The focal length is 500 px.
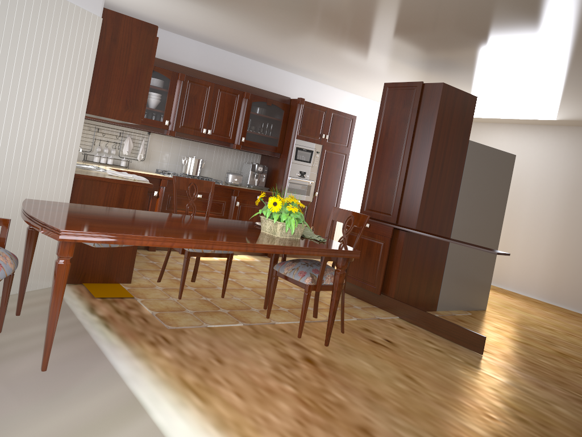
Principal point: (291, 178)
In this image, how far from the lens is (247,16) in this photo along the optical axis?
462 centimetres

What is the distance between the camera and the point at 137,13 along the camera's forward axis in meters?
5.29

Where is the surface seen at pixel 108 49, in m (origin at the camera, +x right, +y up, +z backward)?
(-1.34, 0.95, -3.71)

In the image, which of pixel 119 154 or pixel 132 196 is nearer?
pixel 132 196

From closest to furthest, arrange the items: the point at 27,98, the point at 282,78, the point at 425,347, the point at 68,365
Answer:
the point at 68,365 → the point at 27,98 → the point at 425,347 → the point at 282,78

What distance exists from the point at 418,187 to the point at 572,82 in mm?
1801

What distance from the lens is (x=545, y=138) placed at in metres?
7.24

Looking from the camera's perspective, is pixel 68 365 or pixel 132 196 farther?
pixel 132 196

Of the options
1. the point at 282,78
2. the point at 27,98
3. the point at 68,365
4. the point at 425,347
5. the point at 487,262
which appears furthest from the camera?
the point at 282,78

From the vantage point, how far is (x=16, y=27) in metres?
2.97

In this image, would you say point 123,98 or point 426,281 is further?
point 426,281

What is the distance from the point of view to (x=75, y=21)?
3368 mm

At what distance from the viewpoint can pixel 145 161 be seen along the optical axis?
5.84m

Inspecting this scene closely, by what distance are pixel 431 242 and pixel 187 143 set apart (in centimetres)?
309

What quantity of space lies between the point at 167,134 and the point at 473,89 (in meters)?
3.54

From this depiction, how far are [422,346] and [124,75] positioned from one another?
305cm

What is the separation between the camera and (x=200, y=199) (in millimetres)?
5689

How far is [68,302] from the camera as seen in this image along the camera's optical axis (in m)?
3.33

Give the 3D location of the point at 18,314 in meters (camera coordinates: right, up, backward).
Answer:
(-1.31, -0.65, -2.41)

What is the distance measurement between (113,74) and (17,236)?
133 centimetres

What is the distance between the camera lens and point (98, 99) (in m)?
3.71

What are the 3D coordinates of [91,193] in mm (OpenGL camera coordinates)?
(-1486, -111, -3737)

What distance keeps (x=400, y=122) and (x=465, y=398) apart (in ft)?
8.99
